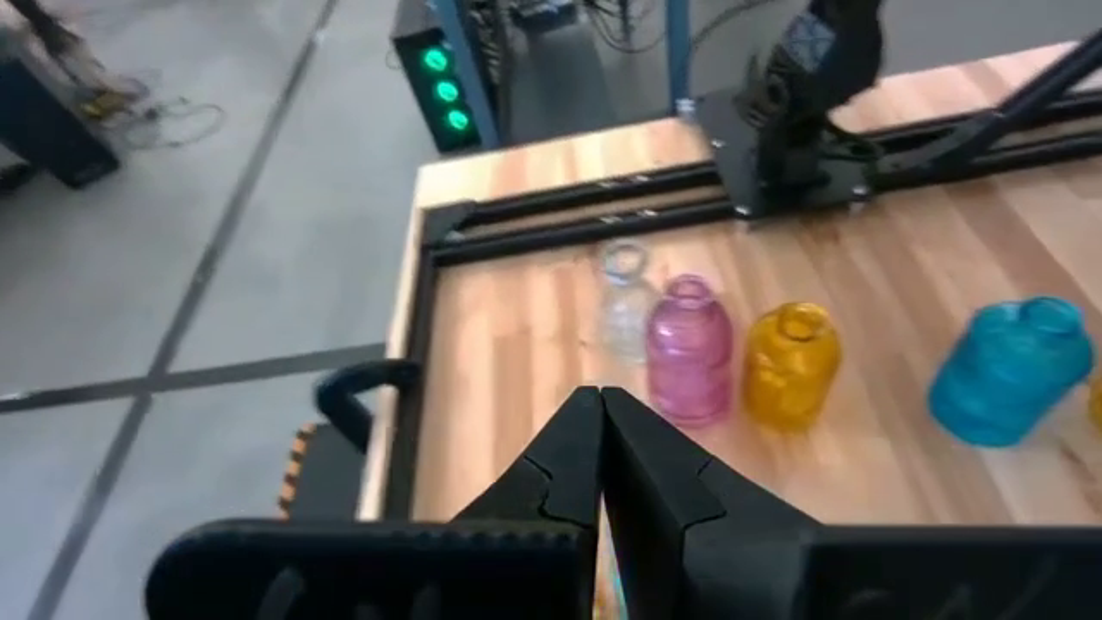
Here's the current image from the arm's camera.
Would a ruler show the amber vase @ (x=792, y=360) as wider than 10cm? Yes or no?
No
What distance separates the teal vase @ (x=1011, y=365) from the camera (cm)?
Estimated at 32.4cm.
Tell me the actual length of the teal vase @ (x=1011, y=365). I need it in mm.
Maybe 112mm.
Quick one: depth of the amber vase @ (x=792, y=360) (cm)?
The amber vase @ (x=792, y=360) sits about 36.3cm away.
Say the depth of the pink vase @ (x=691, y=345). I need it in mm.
372mm, roughly.
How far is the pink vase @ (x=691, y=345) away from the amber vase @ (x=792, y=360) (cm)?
Roughly 6.6cm in a straight line.
